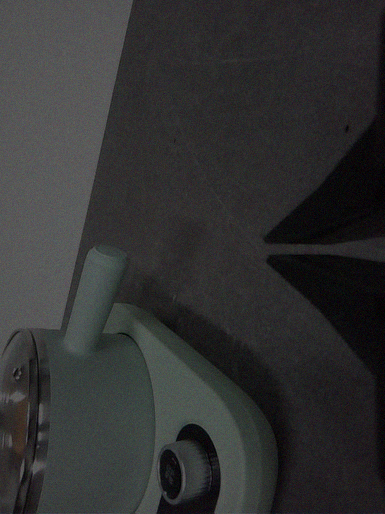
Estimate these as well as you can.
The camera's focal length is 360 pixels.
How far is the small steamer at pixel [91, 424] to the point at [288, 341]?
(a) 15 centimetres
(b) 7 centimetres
a
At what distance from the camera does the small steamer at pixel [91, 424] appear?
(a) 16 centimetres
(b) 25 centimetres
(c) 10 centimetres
b
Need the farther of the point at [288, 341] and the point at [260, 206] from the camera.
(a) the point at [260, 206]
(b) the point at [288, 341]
a
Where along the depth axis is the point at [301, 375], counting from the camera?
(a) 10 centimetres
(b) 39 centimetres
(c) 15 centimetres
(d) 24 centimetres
d
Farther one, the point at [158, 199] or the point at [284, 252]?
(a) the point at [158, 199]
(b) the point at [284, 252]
a
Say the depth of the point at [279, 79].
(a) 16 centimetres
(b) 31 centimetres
b
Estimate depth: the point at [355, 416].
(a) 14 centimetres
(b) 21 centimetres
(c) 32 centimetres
b
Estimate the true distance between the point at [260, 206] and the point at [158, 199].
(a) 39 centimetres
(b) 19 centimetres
b
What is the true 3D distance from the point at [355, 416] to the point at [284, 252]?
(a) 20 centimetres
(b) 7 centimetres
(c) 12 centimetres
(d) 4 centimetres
c
